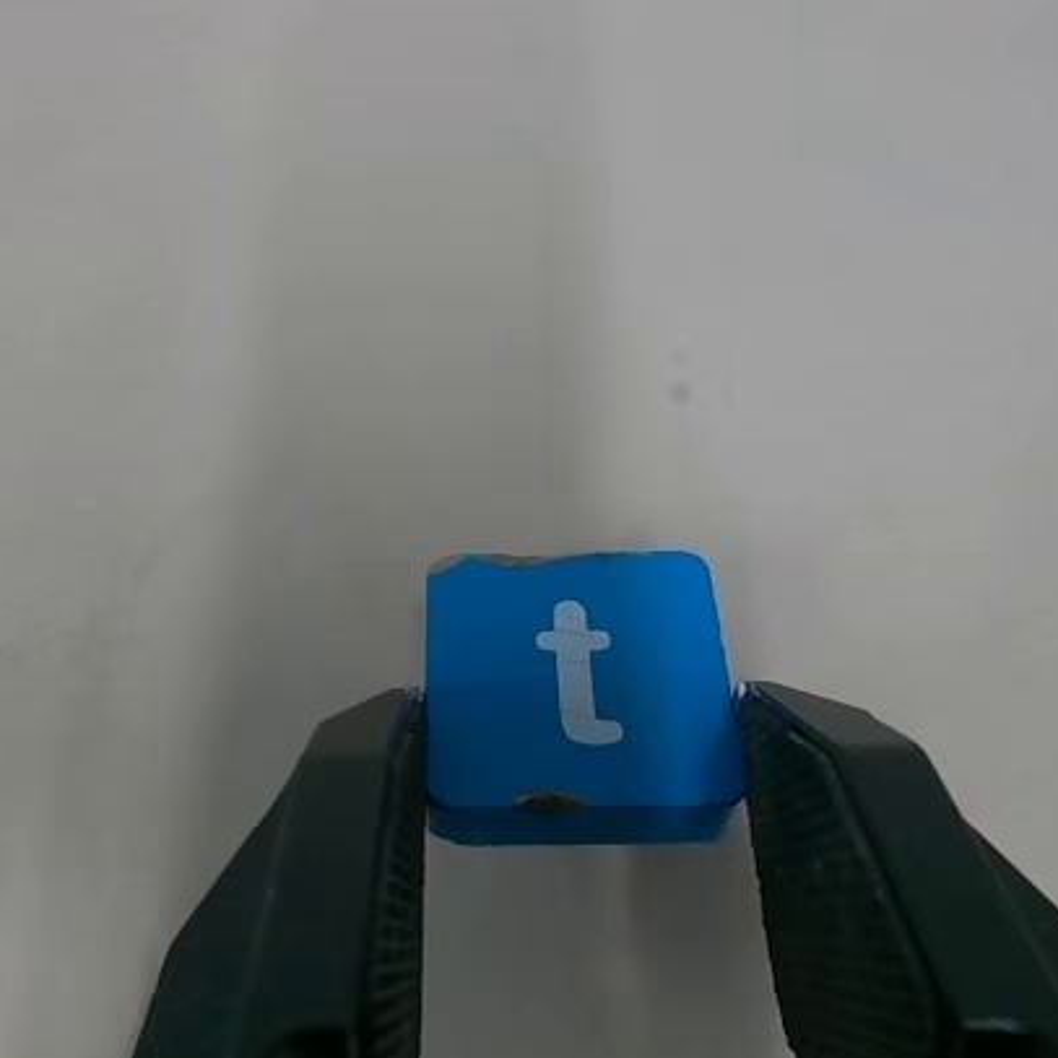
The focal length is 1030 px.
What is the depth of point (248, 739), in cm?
12.7
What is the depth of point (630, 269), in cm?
15.6
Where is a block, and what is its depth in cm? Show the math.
Position in the image: (580, 690)
Endpoints: (427, 703), (732, 695)
Size in the image = sqrt((732 - 427)^2 + (703 - 695)^2) = 305 px
Real size ≈ 2.9 cm
Distance = focal length * real size / size in the image = 1030 * 2.9 / 305 = 9.8 cm
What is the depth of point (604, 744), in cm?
9.6
